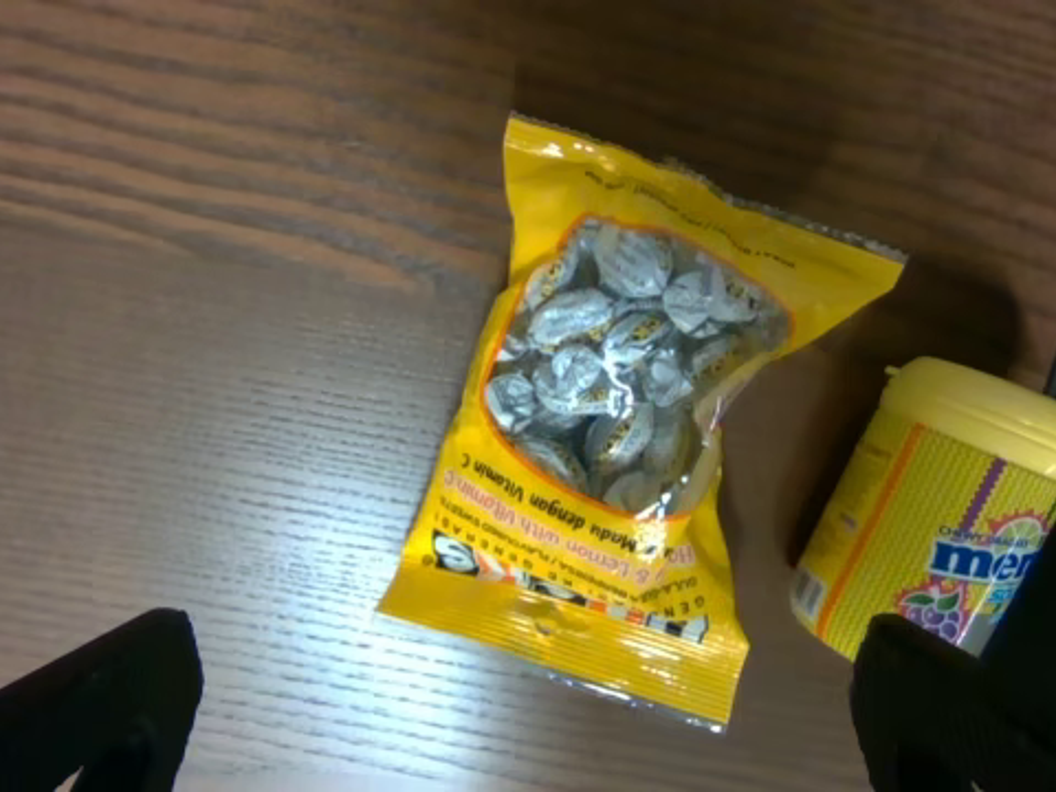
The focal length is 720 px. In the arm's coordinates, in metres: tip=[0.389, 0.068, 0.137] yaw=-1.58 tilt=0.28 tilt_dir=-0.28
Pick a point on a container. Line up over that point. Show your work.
Container: at (971, 458)
Going straight down, the gripper lands at: (487, 441)
Offset right in the image ≈ 0.133 m
Offset up in the image ≈ -0.001 m
Image right, in the arm's axes = (cos(yaw), sin(yaw)) = (cos(-1.58), sin(-1.58)) = (-0.009, -1.000)
Image up, in the arm's axes = (-sin(yaw), cos(yaw)) = (1.000, -0.009)
Move = offset right * image right + offset up * image up = 0.133 * (-0.009, -1.000) + (-0.001) * (1.000, -0.009) = (-0.002, -0.133) m
New position = tip + move = (0.389, 0.068) + (-0.002, -0.133) = (0.387, -0.065) m
Distance to move = sqrt((-0.002)^2 + (-0.133)^2) = 0.133 m
Already lined up (within 0.02 m)? 0.133 >= 0.02, so no
